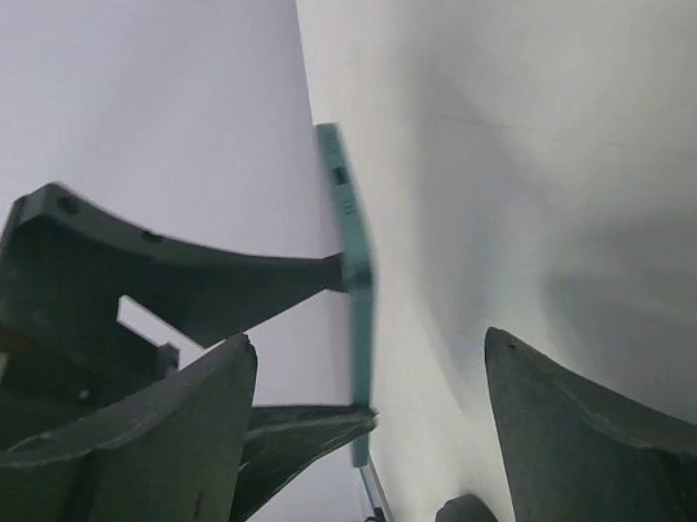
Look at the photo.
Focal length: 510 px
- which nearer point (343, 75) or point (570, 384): Point (570, 384)
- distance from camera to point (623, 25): 10.2 cm
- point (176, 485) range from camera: 9.0 cm
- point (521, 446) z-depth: 10.9 cm
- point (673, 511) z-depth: 5.4 cm
